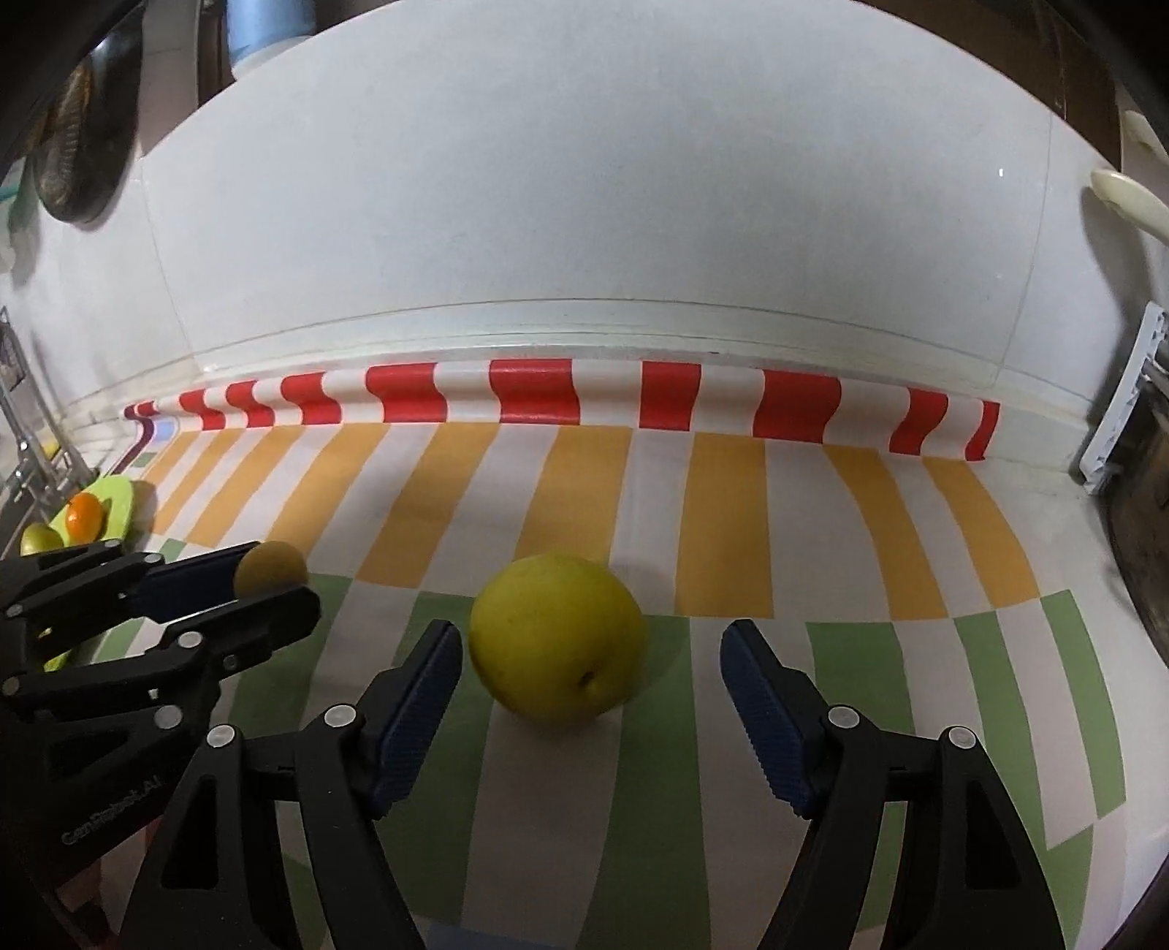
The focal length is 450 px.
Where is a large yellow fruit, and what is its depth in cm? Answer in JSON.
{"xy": [560, 647], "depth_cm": 10.6}
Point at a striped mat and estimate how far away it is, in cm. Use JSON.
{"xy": [585, 498], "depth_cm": 19.9}
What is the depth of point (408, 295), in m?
0.217
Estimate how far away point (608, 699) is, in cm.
11.4
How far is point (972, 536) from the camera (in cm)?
16.6
